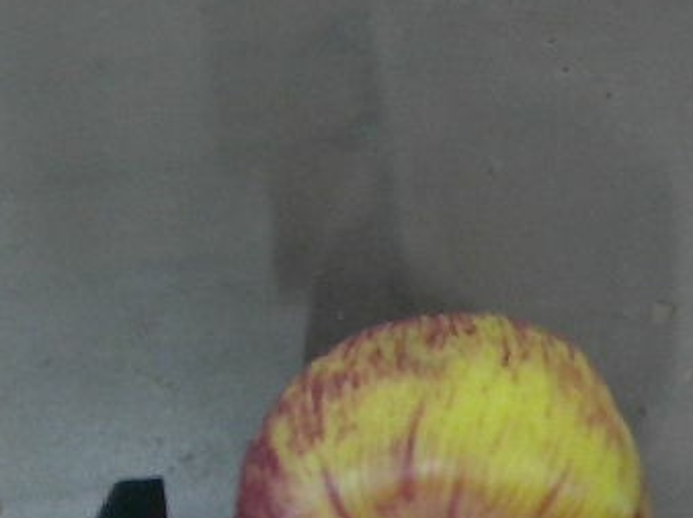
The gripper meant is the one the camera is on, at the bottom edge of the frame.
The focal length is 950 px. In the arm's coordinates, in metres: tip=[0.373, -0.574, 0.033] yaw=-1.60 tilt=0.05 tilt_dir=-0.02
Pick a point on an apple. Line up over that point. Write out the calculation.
Apple: at (443, 494)
Spot straight below the gripper: (452, 501)
Error right in the image ≈ -0.002 m
Error up in the image ≈ 0.015 m
Image right, in the arm's axes = (cos(yaw), sin(yaw)) = (cos(-1.60), sin(-1.60)) = (-0.029, -1.000)
Image up, in the arm's axes = (-sin(yaw), cos(yaw)) = (1.000, -0.029)
Move = error right × image right + error up × image up = -0.002 × (-0.029, -1.000) + 0.015 × (1.000, -0.029) = (0.015, 0.002) m
New position = tip + move = (0.373, -0.574) + (0.015, 0.002) = (0.388, -0.572) m
Length of the move = √(0.015² + 0.002²) = 0.015 m
Lined up before the move (within 0.02 m)? 0.015 < 0.02, so yes
